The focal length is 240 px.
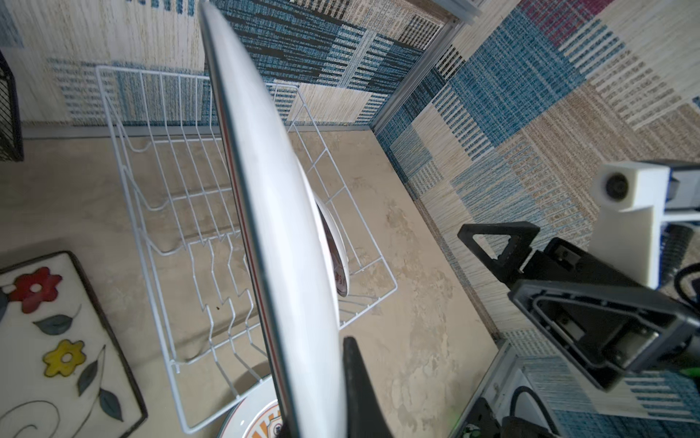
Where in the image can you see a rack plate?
[339,265]

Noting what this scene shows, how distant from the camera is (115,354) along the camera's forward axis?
0.273 m

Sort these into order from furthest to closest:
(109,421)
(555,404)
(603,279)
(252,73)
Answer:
(555,404)
(109,421)
(603,279)
(252,73)

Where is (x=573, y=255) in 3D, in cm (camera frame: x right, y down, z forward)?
(22.2, 3.8, 22.8)

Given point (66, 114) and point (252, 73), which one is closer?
point (252, 73)

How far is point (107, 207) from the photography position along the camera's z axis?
0.368 metres

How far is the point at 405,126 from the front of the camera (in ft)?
2.642

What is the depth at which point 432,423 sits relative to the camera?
0.469 meters

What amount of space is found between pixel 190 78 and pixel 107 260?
314mm

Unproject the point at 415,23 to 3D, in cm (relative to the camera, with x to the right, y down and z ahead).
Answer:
(19.4, -42.5, 59.1)

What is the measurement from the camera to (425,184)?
2.597ft

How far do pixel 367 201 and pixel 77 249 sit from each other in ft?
1.809

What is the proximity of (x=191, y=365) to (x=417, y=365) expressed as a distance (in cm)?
42.1

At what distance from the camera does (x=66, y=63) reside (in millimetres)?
347

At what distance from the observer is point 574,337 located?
0.584 feet

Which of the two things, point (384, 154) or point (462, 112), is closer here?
point (462, 112)

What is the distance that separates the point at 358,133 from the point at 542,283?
27.10 inches

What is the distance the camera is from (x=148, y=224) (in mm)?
385
